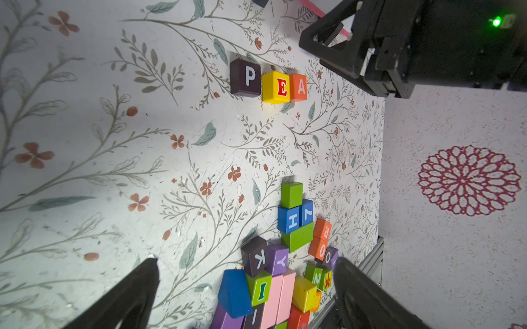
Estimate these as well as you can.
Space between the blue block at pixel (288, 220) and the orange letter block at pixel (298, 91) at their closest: 0.131 metres
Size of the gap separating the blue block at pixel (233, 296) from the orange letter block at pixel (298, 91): 0.199 metres
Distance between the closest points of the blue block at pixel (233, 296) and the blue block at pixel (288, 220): 0.069 metres
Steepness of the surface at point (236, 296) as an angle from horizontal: 43 deg
